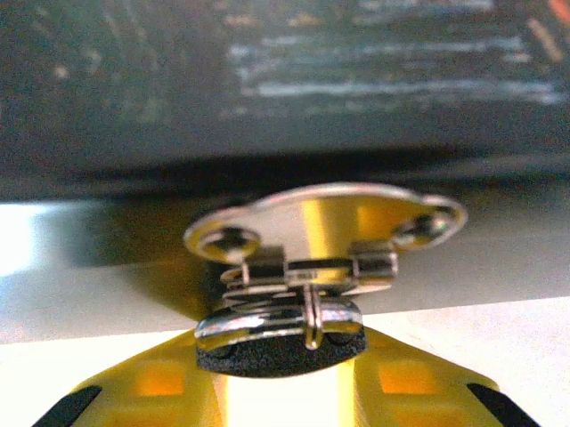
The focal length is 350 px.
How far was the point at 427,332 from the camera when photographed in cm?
23.1

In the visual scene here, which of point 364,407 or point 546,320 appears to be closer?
point 364,407

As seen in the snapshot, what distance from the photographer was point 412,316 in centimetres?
22.7

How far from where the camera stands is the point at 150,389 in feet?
0.21

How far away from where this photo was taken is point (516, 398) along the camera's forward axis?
25.0cm

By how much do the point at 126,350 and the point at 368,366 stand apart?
0.649ft

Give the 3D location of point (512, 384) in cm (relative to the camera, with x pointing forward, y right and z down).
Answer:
(24.7, 16.6, 12.1)

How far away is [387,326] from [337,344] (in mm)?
176

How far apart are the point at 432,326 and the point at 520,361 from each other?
0.243 feet

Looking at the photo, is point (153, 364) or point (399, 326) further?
point (399, 326)

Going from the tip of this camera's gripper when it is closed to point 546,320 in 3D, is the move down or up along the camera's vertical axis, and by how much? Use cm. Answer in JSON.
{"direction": "down", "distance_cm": 3.7}

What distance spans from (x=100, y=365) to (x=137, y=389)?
0.19 m

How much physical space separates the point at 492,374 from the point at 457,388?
9.05 inches

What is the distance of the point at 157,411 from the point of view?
0.06 metres

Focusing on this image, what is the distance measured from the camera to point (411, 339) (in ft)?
0.76

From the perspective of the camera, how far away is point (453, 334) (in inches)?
9.19

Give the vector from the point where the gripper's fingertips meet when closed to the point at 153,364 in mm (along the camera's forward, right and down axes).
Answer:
(-21, -27, -4)

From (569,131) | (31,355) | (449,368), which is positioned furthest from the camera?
(31,355)

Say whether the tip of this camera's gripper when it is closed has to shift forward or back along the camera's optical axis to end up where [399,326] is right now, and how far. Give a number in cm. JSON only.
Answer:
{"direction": "forward", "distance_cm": 13.6}

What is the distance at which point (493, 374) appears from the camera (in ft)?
0.80

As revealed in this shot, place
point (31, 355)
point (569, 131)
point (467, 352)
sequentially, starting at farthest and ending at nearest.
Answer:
point (467, 352), point (31, 355), point (569, 131)

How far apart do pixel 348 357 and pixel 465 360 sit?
21.9cm

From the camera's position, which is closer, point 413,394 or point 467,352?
point 413,394

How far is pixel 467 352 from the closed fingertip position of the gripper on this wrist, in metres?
0.20

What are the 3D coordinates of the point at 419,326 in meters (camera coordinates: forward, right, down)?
(0.230, 0.092, 0.074)

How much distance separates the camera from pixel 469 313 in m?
0.23

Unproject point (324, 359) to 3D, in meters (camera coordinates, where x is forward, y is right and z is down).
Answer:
(0.067, 0.009, 0.028)
